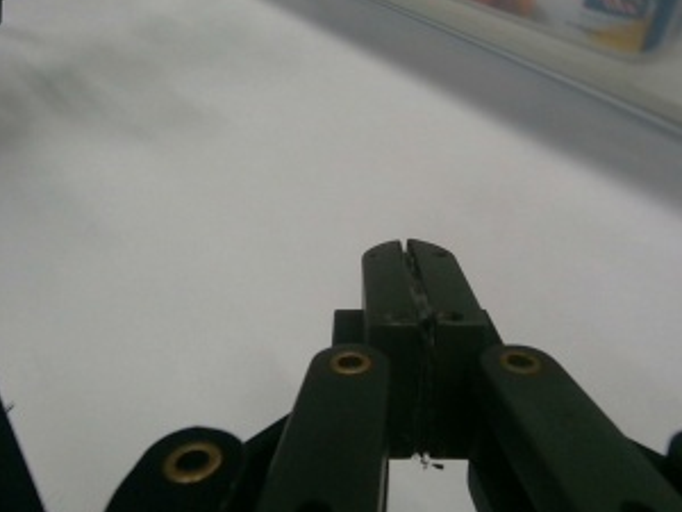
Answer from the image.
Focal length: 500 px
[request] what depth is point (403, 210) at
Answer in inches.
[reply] 9 in.
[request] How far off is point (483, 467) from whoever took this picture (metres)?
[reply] 0.07 m.
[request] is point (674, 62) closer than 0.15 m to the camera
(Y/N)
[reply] N.
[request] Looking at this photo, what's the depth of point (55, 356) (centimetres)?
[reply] 22 cm.
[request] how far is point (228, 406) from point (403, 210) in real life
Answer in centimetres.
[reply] 12 cm.
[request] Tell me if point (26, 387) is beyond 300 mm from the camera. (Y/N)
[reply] N.
